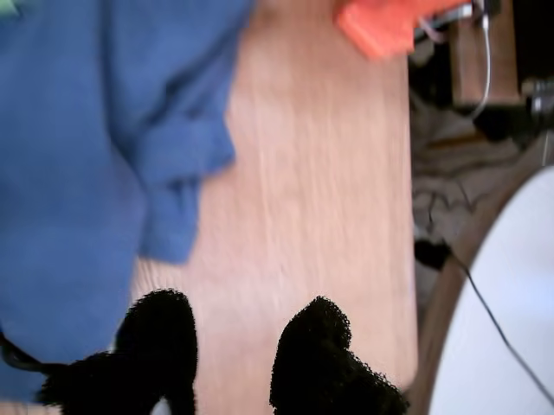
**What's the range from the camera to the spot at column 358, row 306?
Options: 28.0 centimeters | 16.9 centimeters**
28.0 centimeters

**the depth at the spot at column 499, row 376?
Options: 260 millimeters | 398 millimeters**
398 millimeters

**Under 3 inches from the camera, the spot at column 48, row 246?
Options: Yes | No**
No

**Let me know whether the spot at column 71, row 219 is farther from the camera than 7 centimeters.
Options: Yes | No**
Yes

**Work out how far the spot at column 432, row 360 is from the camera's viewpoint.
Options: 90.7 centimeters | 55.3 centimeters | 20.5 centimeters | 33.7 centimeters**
33.7 centimeters

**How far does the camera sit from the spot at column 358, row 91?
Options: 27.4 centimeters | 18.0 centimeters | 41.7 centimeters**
27.4 centimeters

